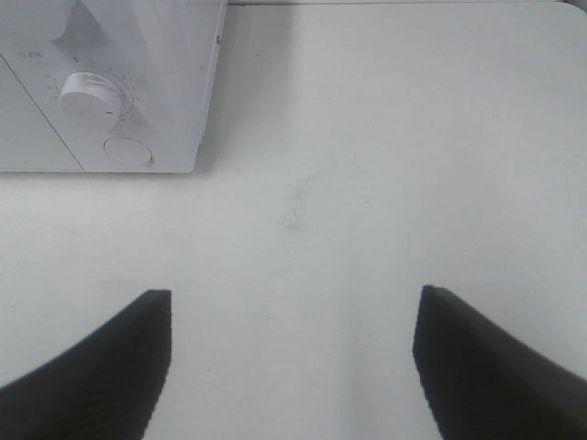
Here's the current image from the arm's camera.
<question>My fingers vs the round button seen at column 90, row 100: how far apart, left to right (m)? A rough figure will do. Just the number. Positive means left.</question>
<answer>0.12</answer>
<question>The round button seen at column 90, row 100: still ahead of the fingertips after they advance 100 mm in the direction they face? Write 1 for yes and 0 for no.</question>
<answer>1</answer>
